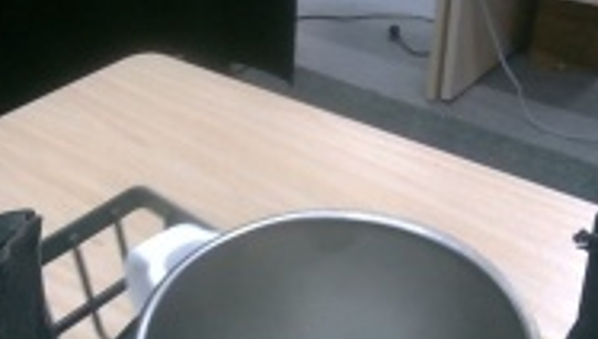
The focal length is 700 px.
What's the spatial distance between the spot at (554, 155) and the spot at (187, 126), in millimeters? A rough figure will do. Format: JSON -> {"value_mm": 1307}
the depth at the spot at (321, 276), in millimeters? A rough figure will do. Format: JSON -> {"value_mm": 191}
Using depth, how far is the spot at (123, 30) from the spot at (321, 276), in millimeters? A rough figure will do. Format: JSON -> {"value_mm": 1161}
